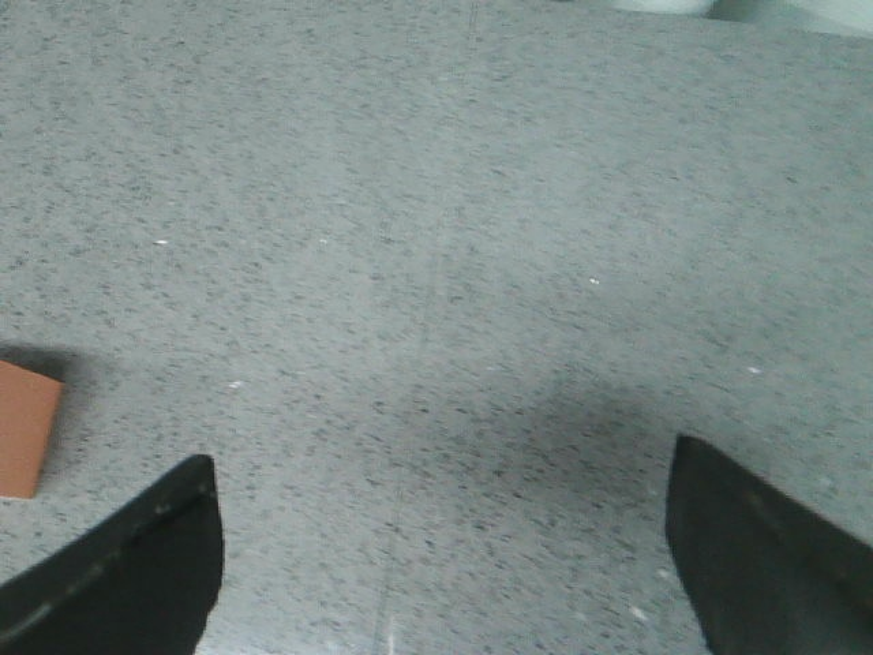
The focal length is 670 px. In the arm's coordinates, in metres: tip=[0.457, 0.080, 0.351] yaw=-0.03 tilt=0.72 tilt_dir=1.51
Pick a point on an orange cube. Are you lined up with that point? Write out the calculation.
Orange cube: pixel (27, 427)
Where the gripper would land, going straight down: (435, 544)
Gap right in the image: about -0.196 m
Gap up in the image: about 0.056 m
Image right, in the arm's axes = (cos(yaw), sin(yaw)) = (cos(-0.03), sin(-0.03)) = (1.000, -0.030)
Image up, in the arm's axes = (-sin(yaw), cos(yaw)) = (0.030, 1.000)
Move = gap right * image right + gap up * image up = -0.196 * (1.000, -0.030) + 0.056 * (0.030, 1.000) = (-0.194, 0.062) m
Target = tip + move = (0.457, 0.080) + (-0.194, 0.062) = (0.263, 0.142) m
Distance to move = sqrt((-0.194)^2 + 0.062^2) = 0.204 m
Lined up (within 0.02 m)? 0.204 >= 0.02, so no
